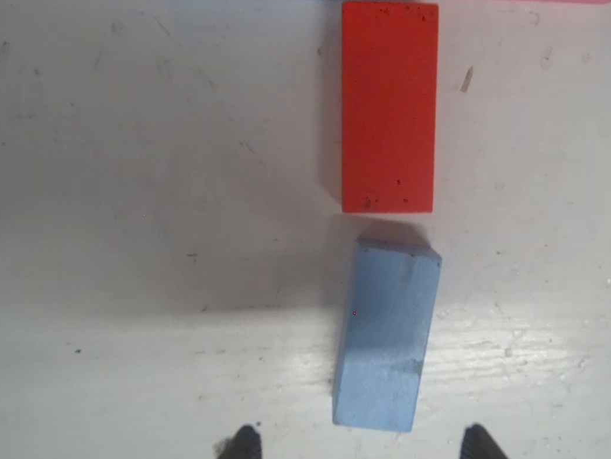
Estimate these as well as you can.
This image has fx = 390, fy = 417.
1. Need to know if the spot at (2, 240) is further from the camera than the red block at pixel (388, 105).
yes
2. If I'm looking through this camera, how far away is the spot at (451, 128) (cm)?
I'd estimate 13.3 cm.
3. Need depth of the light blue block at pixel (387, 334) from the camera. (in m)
Looks like 0.132 m.
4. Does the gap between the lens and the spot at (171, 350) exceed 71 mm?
yes
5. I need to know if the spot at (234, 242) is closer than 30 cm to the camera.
yes
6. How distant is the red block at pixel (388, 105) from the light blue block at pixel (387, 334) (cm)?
That's roughly 7.1 cm.
